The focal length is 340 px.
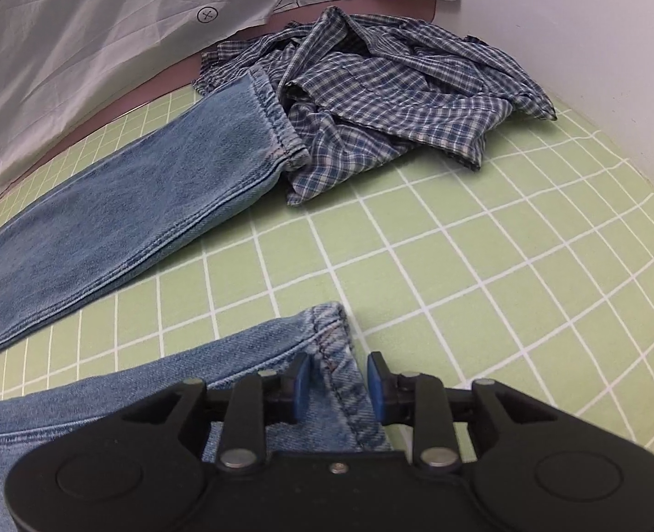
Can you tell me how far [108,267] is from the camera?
22.8 cm

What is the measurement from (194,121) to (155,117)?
16.3cm

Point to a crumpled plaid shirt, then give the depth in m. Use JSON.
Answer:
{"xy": [380, 92], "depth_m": 0.283}

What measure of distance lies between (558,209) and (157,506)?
10.65 inches

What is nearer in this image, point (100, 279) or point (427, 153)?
point (100, 279)

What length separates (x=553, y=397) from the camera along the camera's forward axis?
0.14 m

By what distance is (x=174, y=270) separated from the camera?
225 millimetres

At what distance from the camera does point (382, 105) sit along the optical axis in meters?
0.27

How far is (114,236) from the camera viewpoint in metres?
0.25

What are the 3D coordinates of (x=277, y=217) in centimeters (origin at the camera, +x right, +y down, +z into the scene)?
(-3.4, -3.4, 23.8)

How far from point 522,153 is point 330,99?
0.17 m

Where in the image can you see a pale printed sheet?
(81, 24)

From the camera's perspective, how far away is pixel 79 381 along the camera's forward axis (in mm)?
173

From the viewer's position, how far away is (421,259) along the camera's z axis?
0.20 meters

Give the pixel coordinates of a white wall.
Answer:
(610, 47)

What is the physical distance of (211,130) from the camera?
244 millimetres

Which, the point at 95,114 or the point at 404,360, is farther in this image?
the point at 95,114

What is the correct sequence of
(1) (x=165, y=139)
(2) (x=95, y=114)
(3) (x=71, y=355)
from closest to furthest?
1. (3) (x=71, y=355)
2. (1) (x=165, y=139)
3. (2) (x=95, y=114)

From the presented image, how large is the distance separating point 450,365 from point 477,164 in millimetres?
149

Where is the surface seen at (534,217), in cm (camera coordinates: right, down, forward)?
(14.3, -3.5, 20.9)
